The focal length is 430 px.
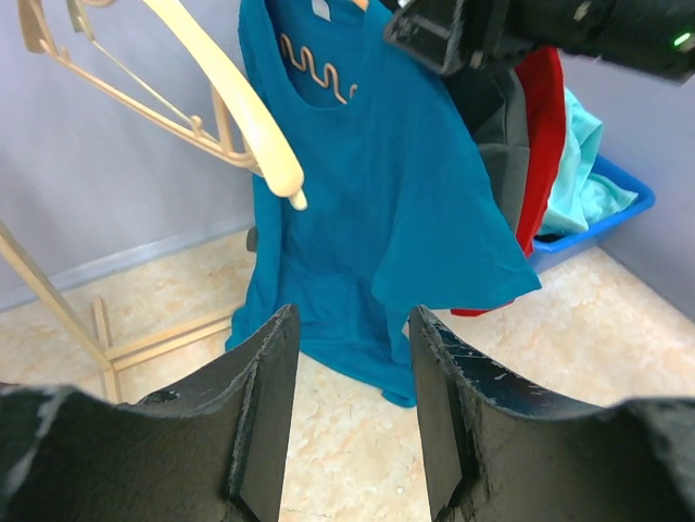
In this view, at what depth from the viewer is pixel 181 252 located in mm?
794

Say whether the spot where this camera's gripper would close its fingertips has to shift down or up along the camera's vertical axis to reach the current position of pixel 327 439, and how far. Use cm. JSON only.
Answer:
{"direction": "down", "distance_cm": 22.5}

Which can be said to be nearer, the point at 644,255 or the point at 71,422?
the point at 71,422

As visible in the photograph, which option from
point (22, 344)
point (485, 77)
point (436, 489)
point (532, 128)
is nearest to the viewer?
point (436, 489)

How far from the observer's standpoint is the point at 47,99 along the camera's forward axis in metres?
0.56

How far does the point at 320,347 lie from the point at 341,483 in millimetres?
195

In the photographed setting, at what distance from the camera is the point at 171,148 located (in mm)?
696

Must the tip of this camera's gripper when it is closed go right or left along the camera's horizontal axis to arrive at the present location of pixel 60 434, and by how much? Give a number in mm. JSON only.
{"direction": "left", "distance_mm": 26}

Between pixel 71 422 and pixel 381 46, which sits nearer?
pixel 71 422

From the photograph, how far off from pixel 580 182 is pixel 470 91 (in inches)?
19.25

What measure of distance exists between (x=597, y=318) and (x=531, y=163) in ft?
1.54

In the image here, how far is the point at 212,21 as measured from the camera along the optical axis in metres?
0.60

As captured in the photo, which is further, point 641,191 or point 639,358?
point 641,191

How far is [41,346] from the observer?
2.155ft

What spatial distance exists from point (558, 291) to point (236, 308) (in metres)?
0.57

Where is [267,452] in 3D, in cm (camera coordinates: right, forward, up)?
(-2.0, 9.8, -4.4)

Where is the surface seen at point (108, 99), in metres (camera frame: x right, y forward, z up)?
(-0.350, 0.600, 0.231)

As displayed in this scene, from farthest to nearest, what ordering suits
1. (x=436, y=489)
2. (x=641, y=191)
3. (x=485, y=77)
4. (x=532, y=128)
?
(x=641, y=191) > (x=532, y=128) > (x=485, y=77) > (x=436, y=489)

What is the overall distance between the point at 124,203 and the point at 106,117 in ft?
0.51

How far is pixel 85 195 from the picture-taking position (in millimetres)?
676

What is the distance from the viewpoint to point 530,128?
1.248 ft

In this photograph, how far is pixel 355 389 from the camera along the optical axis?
0.63 meters

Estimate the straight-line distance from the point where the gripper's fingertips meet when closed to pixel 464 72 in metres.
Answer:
0.26

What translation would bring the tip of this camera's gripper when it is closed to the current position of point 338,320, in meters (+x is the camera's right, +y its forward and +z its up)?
(-0.025, 0.534, -0.075)

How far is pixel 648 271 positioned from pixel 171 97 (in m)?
0.89

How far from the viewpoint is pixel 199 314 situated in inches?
27.77

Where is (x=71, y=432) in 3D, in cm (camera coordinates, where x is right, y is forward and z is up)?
(-2.5, 3.7, -1.5)
